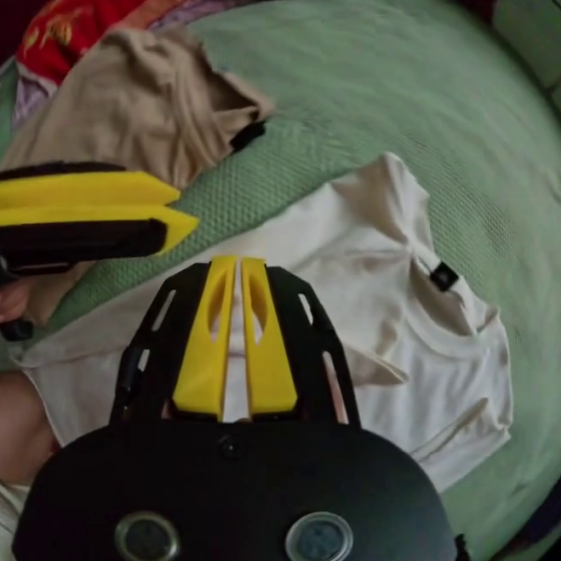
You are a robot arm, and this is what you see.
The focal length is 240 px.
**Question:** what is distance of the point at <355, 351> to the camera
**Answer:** 21.2 centimetres.

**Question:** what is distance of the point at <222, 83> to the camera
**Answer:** 16.5 centimetres.

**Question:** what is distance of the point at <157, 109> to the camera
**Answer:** 15.9 centimetres.

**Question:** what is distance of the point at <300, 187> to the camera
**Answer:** 22.2 centimetres.

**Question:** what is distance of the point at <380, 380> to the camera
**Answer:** 21.2 centimetres.

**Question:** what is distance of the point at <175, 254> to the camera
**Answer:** 20.6 centimetres.

